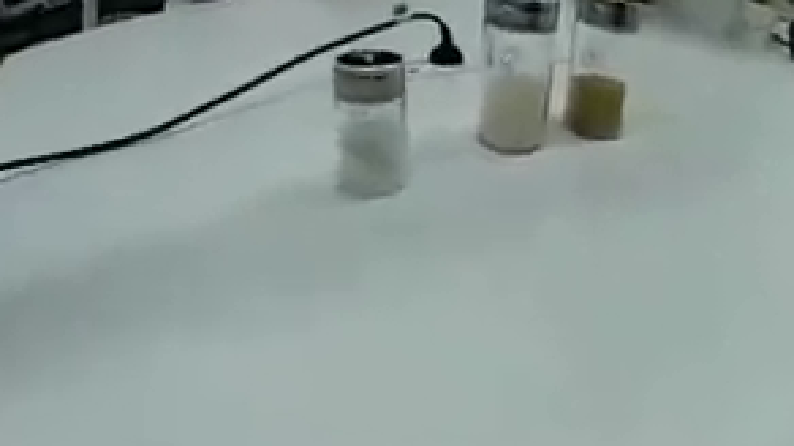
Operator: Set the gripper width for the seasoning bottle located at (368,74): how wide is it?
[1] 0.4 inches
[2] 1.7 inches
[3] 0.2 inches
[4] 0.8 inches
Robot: 2
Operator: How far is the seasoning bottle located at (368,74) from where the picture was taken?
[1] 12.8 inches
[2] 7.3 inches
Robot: 1
